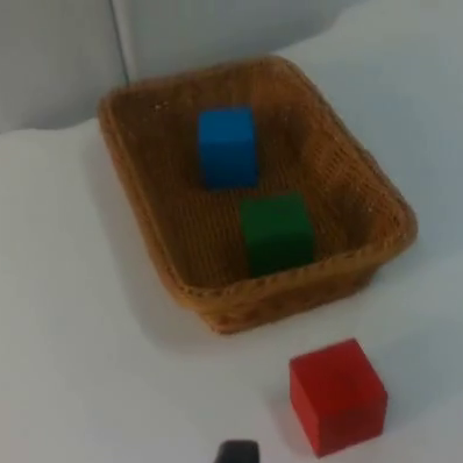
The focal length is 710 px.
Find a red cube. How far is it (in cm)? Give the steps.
Location: (340, 397)
Endpoints: (320, 350), (356, 443)
Span in the image = sqrt((356 - 320)^2 + (443 - 350)^2) = 100 px
Real span ≈ 6.6 cm
Depth = focal length * real span / span in the image = 710 * 6.6 / 100 = 46.9 cm
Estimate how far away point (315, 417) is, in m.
0.44
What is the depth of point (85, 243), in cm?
62.3
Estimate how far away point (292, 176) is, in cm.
65.7
